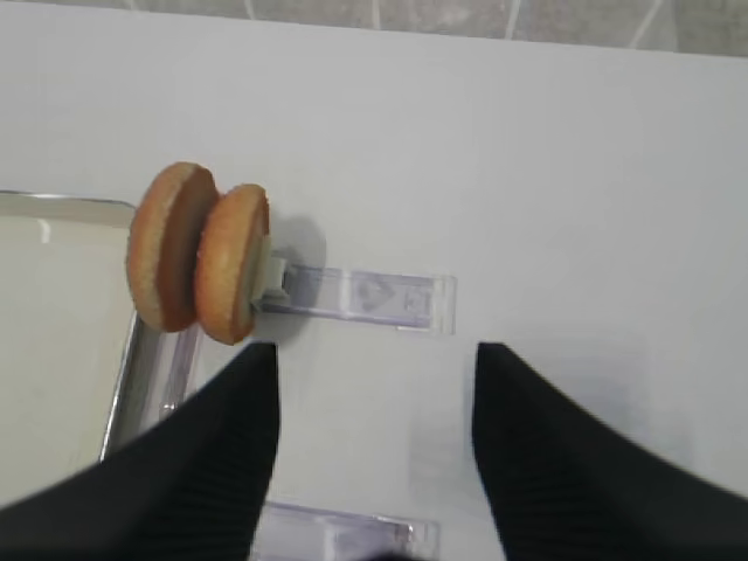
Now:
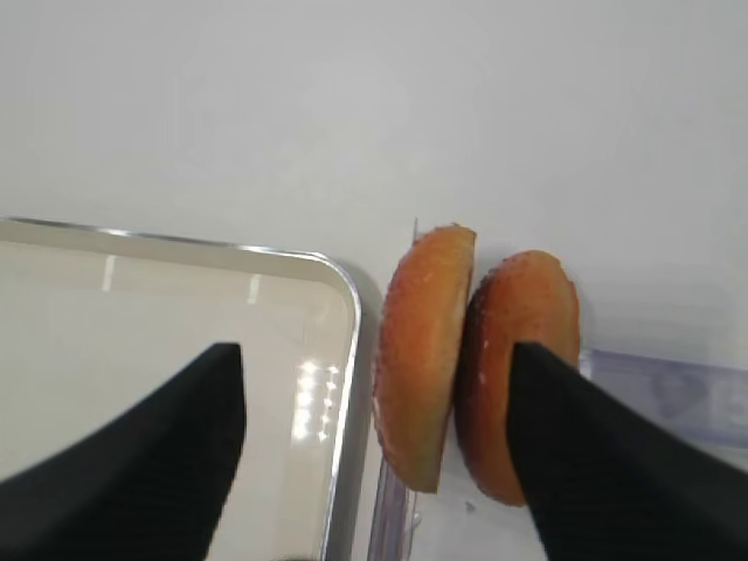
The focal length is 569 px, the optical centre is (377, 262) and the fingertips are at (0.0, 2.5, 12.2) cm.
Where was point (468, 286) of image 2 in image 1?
[182, 191]
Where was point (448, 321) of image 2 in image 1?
[161, 207]
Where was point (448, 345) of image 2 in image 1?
[158, 219]
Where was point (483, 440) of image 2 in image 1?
[198, 298]
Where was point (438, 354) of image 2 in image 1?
[153, 225]
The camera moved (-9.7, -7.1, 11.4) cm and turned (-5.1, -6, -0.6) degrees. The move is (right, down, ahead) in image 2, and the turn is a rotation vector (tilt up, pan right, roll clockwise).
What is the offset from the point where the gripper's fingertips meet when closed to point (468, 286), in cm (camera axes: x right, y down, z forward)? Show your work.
In image 1: (182, 191)
Lens distortion: small
Without the rotation = (182, 191) rotated by (5.1, 6, 0.6) degrees = (245, 140)
Parallax in x = 245 - 468 = -223 px
Pixels from centre = 245 - 377 = -132 px
Depth = (focal length * move right - pixels from centre * move ahead) / parallax = (569 * (-9.7) - (-132) * 11.4) / (-223) = (-5519.3 - (-1504.8)) / (-223) = -4014.5 / (-223) = 18.0 cm
Right of the camera = (x - centre x) * depth / focal length = (468 - 377) * 18.0 / 569 = 2.9 cm
Down from the camera = (y - centre y) * depth / focal length = (286 - 262) * 18.0 / 569 = 0.8 cm
From the fingertips = (right, down, depth) - fingertips = (2.9, 0.8, 18.0) - (0.0, 2.5, 12.2) = (2.9, -1.7, 5.8) cm
Is that point where the fingertips would close? no
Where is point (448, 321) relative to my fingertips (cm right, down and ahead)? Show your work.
In image 1: (161, 207)
Lens distortion: small
Without the rotation = (161, 207) rotated by (5.1, 6, 0.6) degrees = (225, 156)
Parallax in x = 225 - 448 = -223 px
Pixels from centre = 225 - 377 = -152 px
Depth = (focal length * move right - pixels from centre * move ahead) / parallax = (569 * (-9.7) - (-152) * 11.4) / (-223) = (-5519.3 - (-1732.8)) / (-223) = -3786.5 / (-223) = 17.0 cm
Right of the camera = (x - centre x) * depth / focal length = (448 - 377) * 17.0 / 569 = 2.1 cm
Down from the camera = (y - centre y) * depth / focal length = (321 - 262) * 17.0 / 569 = 1.8 cm
From the fingertips = (right, down, depth) - fingertips = (2.1, 1.8, 17.0) - (0.0, 2.5, 12.2) = (2.1, -0.7, 4.8) cm
Is that point where the fingertips would close? no
